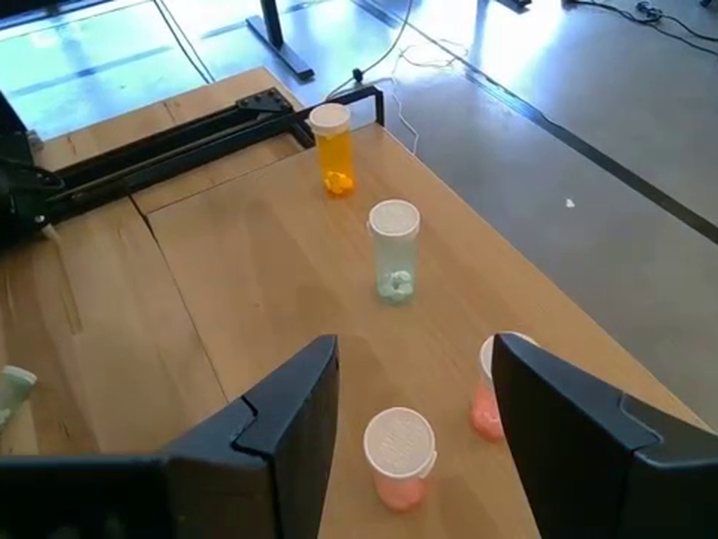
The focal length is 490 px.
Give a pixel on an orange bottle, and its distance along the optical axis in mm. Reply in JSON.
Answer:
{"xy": [334, 150], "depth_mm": 320}

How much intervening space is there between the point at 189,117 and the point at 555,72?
6.799 feet

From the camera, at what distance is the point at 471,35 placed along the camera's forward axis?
2518 mm

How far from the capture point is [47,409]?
0.425 meters

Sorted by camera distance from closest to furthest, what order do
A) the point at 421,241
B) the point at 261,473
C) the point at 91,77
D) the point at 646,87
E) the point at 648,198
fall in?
the point at 261,473
the point at 421,241
the point at 648,198
the point at 646,87
the point at 91,77

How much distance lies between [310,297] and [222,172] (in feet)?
1.223

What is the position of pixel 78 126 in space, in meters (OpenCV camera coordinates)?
(-1.272, -0.649, 2.238)

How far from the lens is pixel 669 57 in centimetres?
226.1

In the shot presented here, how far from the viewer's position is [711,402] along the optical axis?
1.210 meters

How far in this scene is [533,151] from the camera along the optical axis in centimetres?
189.0

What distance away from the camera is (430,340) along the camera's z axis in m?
0.272

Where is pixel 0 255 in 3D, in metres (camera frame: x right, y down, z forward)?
(-0.396, -0.016, 0.547)

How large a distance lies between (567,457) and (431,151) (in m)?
1.953

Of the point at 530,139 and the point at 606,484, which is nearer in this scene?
the point at 606,484

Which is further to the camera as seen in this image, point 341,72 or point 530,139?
point 341,72

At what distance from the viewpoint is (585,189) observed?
173.9 cm

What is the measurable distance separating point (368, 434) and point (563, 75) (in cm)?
245.6

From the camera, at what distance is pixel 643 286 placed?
4.756 ft
